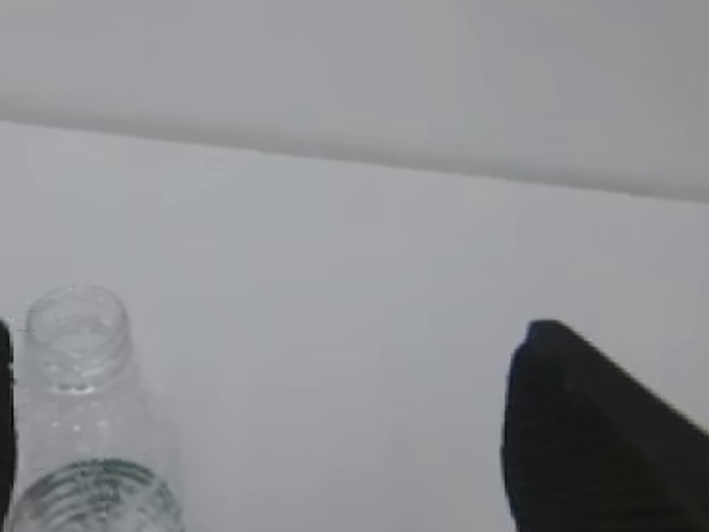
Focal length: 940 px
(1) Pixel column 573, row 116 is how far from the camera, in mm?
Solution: 606 mm
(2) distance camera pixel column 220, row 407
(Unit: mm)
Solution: 465 mm
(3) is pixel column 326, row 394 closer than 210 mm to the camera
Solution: no
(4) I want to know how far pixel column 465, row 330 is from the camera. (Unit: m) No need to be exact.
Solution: 0.52 m
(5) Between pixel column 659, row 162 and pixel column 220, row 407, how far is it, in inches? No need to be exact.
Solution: 13 in
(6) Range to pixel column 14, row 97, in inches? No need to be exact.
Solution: 25 in
